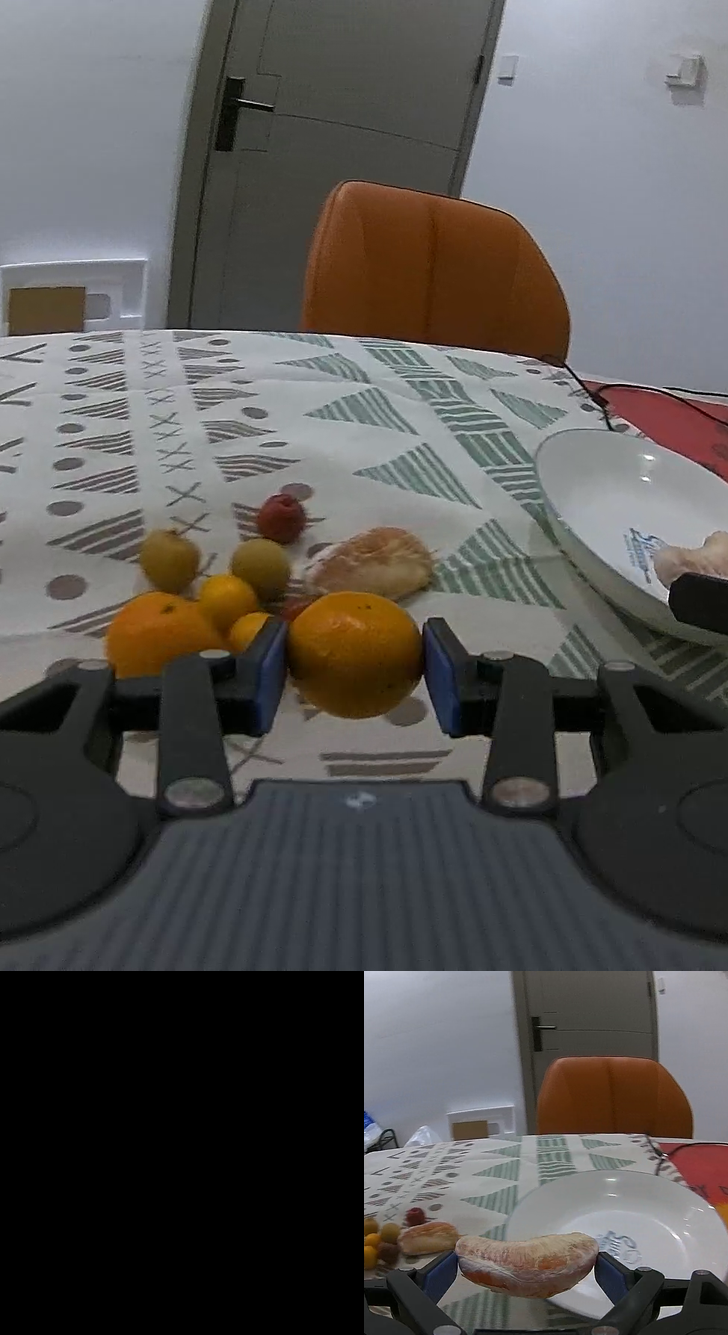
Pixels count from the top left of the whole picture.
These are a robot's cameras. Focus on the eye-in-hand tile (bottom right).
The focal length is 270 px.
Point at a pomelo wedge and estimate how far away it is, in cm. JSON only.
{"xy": [527, 1264], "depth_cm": 12.2}
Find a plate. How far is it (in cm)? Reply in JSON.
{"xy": [664, 1205], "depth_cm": 26.4}
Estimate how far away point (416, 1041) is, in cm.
151.6
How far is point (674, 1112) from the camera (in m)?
0.689
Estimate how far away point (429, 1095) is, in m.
1.705
